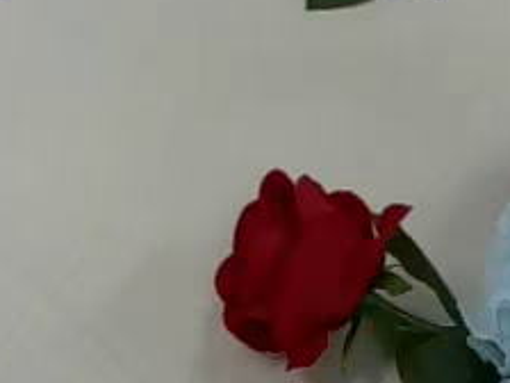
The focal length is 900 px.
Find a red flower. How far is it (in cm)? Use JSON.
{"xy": [292, 267], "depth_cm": 36.7}
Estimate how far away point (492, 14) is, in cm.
61.3
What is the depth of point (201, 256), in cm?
44.1
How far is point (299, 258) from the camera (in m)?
0.367
